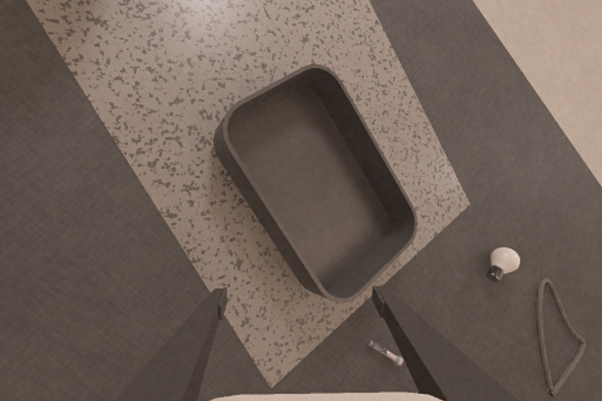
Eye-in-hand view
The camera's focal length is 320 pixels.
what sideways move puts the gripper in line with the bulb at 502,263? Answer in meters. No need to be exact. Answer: 0.25 right
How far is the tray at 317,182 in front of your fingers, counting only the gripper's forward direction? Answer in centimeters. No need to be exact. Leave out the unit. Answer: 13
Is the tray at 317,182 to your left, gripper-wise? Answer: Nope
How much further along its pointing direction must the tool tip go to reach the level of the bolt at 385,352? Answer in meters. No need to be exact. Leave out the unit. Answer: 0.10
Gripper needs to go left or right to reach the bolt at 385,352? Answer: right
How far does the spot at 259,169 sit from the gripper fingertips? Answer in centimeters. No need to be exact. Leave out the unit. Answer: 13
